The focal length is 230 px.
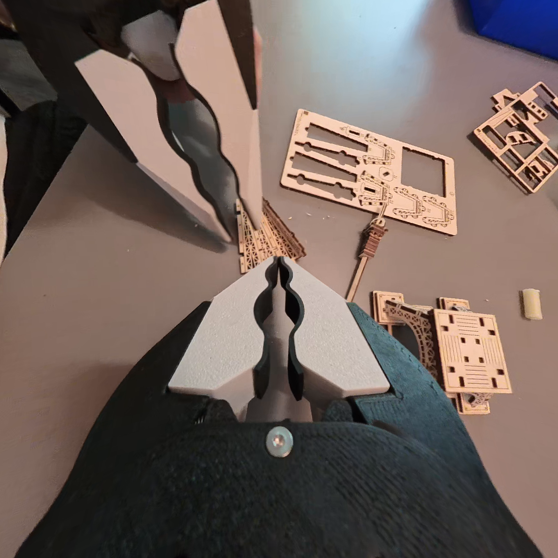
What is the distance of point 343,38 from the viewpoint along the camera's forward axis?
267 millimetres

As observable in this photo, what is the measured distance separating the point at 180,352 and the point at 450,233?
239 millimetres

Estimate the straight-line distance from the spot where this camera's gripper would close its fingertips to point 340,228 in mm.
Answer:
72

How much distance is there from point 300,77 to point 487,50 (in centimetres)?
28.7

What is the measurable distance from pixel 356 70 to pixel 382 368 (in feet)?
1.05

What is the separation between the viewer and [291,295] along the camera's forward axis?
10.2 cm

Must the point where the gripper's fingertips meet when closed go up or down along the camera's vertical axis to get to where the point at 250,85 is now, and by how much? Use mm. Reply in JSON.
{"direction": "up", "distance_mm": 80}

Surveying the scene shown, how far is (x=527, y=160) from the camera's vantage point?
0.25 metres

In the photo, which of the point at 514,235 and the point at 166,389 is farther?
the point at 514,235

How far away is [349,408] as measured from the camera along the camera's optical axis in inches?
2.33

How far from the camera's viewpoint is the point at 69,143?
0.702 ft

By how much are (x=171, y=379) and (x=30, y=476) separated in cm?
13.2

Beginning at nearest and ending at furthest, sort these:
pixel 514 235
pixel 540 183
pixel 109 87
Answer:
1. pixel 109 87
2. pixel 514 235
3. pixel 540 183

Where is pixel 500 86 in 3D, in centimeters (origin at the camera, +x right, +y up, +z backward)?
(28.0, 24.3, -29.6)

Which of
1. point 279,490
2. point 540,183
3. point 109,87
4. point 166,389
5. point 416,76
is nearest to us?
point 279,490

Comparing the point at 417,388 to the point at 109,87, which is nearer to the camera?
the point at 417,388

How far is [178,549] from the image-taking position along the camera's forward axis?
0.04 metres

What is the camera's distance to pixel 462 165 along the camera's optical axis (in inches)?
9.55

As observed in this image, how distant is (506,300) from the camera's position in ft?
0.67

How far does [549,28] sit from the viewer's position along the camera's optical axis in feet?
1.01

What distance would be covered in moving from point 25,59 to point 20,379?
167.8 cm

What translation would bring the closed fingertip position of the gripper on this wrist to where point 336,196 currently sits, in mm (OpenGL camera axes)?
(50, 57, -51)

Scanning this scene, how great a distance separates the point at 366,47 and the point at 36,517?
18.50 inches

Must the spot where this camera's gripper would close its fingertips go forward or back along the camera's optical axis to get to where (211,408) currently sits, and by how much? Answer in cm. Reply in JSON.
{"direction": "back", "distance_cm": 9.4}

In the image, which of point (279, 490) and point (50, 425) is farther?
point (50, 425)

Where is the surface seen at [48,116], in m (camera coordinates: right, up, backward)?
(-0.219, 0.154, -0.222)

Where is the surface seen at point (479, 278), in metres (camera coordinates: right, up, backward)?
(0.176, 0.001, -0.205)
